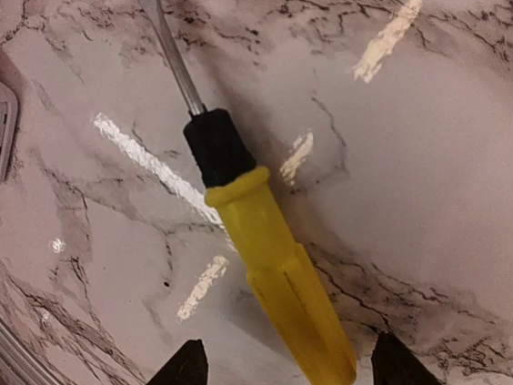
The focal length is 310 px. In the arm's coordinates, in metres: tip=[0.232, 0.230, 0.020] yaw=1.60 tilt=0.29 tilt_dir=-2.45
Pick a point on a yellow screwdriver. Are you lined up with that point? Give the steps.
Yellow screwdriver: pixel (286, 288)
Spot straight below the gripper: (291, 352)
Gap right in the picture ≈ 0.000 m
Gap up in the picture ≈ 0.029 m
Picture right, in the arm's axes = (cos(yaw), sin(yaw)) = (cos(1.60), sin(1.60)) = (-0.029, 1.000)
Picture up, in the arm's axes = (-sin(yaw), cos(yaw)) = (-1.000, -0.029)
Move = gap right × picture right + gap up × picture up = 0.000 × (-0.029, 1.000) + 0.029 × (-1.000, -0.029) = (-0.029, -0.001) m
Target = tip + move = (0.232, 0.230) + (-0.029, -0.001) = (0.203, 0.229) m
Length of the move = √((-0.029)² + (-0.001)²) = 0.029 m
Lined up (within 0.02 m)? 0.029 ≥ 0.02, so no
